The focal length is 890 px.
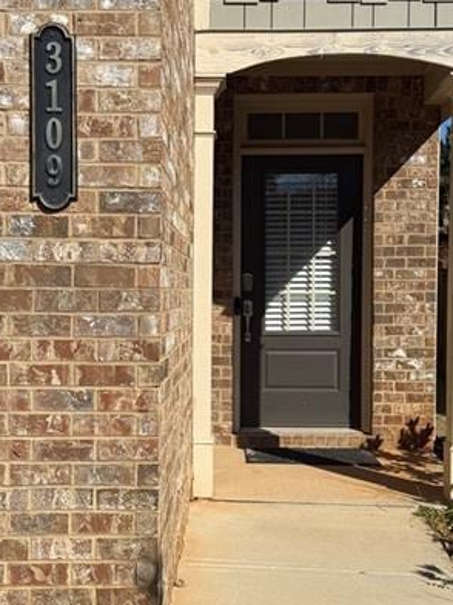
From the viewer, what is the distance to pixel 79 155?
10.6 feet

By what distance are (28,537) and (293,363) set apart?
423 centimetres

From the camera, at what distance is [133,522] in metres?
3.25

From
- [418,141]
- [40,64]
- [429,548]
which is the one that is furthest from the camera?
[418,141]

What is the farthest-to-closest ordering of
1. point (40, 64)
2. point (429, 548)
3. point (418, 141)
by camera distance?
point (418, 141) → point (429, 548) → point (40, 64)

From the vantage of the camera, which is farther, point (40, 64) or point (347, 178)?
point (347, 178)

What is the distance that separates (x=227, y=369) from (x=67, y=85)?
419 centimetres

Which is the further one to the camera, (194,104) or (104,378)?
(194,104)

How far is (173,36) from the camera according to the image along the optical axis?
3.88 m

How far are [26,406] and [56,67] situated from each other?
4.04 feet

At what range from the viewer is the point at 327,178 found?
723 centimetres

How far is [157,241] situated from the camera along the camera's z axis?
3264mm

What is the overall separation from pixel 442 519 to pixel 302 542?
37.4 inches

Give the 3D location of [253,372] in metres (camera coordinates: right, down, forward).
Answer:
(0.22, 0.57, 7.26)

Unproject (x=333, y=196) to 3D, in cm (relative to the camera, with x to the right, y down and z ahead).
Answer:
(87, -85, 725)

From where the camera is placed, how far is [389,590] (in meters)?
4.14

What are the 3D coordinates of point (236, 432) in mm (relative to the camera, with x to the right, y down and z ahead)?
(80, 1047, 7135)

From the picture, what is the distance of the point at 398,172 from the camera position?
23.2 feet

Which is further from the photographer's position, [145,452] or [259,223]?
[259,223]

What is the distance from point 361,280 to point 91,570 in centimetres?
448

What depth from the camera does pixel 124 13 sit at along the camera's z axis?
10.6 feet

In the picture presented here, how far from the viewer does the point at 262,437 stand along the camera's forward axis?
713 cm

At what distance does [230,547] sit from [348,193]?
138 inches
